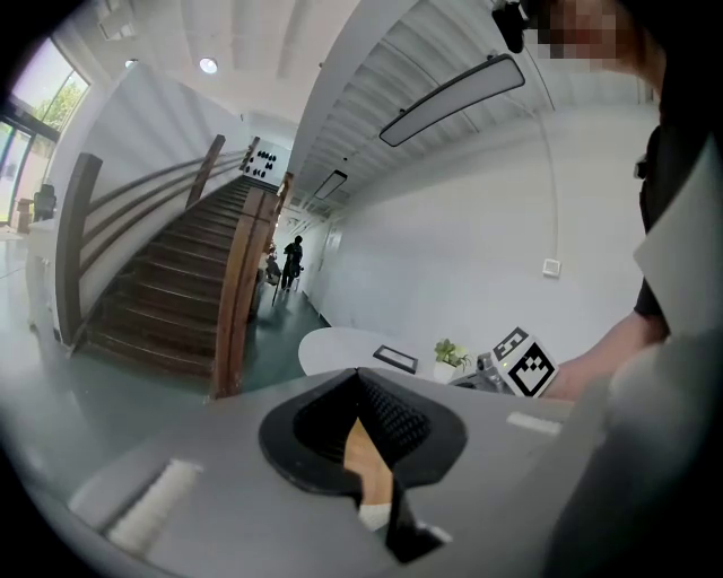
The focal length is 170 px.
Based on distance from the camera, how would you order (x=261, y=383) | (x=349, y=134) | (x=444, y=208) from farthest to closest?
(x=349, y=134) > (x=444, y=208) > (x=261, y=383)

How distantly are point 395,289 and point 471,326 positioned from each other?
0.818 meters

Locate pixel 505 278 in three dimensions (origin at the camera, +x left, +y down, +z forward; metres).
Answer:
(-0.897, -0.050, 0.849)

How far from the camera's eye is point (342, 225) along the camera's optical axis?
3.335m

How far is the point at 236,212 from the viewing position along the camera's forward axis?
233.3 centimetres

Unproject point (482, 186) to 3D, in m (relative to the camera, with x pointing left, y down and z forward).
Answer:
(-0.969, -0.776, 1.038)

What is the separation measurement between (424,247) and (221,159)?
3898mm

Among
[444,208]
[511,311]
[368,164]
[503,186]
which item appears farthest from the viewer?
[368,164]

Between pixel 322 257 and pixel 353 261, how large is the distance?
1.584 metres

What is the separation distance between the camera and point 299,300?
4042 millimetres

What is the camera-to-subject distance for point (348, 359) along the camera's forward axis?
1.678ft

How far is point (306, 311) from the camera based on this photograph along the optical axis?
3472 mm

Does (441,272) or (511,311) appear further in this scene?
(441,272)

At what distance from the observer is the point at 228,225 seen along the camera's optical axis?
2.033 m

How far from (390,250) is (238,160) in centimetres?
449.0

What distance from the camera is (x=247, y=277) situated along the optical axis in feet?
2.674

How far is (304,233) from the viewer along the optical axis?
16.141 feet

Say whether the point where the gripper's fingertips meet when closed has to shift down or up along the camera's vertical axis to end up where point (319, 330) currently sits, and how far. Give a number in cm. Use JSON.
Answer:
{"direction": "down", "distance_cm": 12.3}

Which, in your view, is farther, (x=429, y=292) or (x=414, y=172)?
(x=414, y=172)

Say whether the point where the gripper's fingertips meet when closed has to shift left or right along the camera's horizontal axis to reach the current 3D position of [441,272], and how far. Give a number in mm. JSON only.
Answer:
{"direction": "right", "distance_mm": 654}

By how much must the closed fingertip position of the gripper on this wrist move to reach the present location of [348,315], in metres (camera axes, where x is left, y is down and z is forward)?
(0.142, 0.357, 2.271)

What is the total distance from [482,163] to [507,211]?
1.800ft

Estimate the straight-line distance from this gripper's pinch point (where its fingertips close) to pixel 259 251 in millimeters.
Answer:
922

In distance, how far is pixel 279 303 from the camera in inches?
132.05

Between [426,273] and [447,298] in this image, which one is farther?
[426,273]

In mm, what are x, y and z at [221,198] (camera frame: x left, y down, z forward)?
(2496, -1629, 2434)

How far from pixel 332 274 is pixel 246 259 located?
7.979ft
